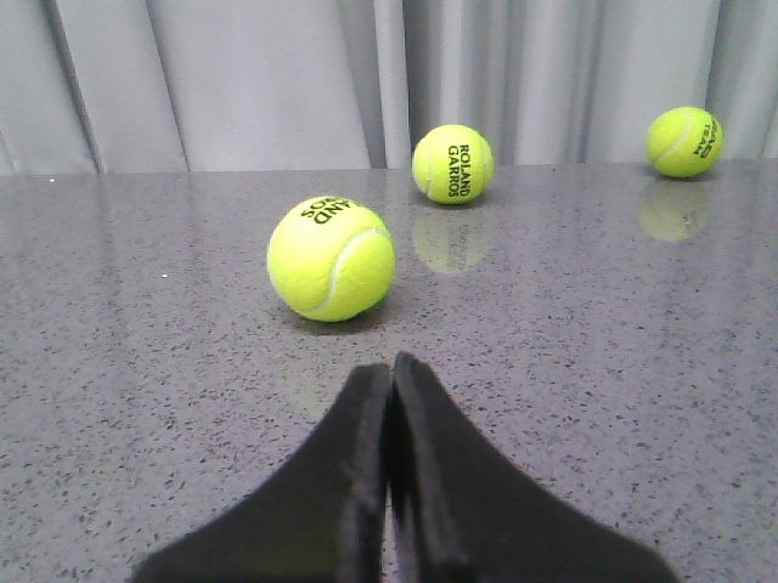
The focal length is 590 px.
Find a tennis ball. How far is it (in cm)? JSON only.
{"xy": [331, 249], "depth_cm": 29.5}
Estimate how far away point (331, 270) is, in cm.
29.5
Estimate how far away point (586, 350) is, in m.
0.295
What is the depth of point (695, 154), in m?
0.536
